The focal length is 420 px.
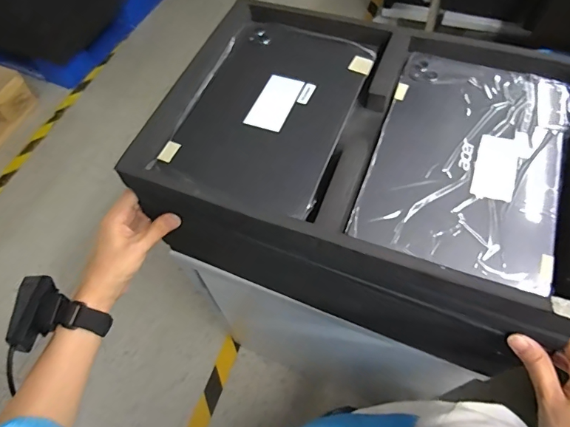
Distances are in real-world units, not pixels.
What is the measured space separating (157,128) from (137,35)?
5.007ft

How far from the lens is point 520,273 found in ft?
1.134

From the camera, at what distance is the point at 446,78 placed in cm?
46.5

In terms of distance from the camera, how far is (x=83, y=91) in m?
1.575

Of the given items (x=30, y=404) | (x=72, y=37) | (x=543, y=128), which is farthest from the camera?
(x=72, y=37)

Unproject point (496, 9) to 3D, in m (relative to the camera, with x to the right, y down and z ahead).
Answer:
(0.657, -0.636, 1.307)

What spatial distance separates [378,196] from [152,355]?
880 millimetres

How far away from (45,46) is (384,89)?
1.770m

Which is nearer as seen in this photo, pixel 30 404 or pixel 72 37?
pixel 30 404

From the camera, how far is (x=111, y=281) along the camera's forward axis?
0.436m

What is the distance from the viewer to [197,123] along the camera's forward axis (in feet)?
1.495

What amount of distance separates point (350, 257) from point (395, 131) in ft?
0.494

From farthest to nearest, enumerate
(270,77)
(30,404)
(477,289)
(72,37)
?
(72,37) > (270,77) > (30,404) > (477,289)

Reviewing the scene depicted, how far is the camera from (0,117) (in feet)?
4.740

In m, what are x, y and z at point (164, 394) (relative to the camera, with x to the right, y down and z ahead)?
(-0.297, 0.446, 1.022)

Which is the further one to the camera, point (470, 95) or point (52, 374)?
point (470, 95)

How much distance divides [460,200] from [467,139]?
74mm

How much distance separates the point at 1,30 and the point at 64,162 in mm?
677

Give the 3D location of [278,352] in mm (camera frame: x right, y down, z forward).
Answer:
(-17, 349, 1046)

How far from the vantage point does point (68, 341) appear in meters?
0.402

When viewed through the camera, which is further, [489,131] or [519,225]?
[489,131]

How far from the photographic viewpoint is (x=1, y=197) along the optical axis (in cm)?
135.1

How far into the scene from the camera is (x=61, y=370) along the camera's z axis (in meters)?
0.388
